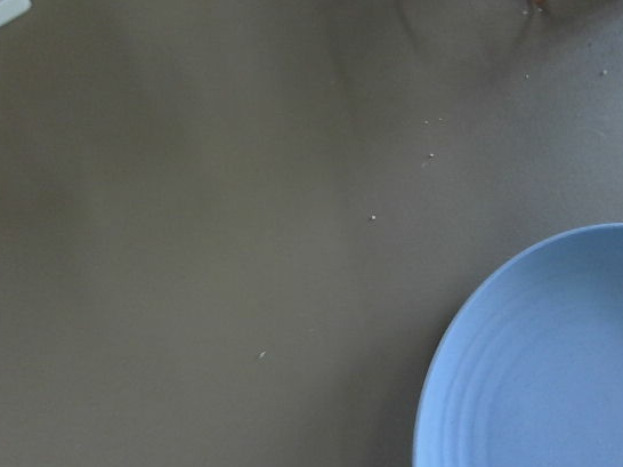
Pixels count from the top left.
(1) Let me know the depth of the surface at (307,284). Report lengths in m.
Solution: 0.278 m
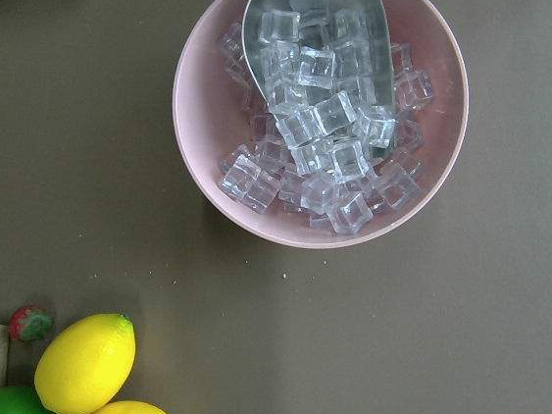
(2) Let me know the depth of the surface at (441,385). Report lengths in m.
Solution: 0.386 m
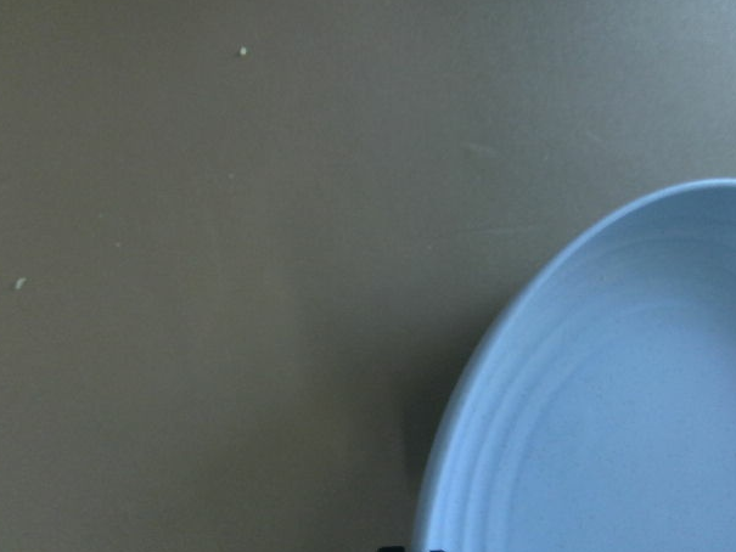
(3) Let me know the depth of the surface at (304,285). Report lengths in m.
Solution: 0.175 m
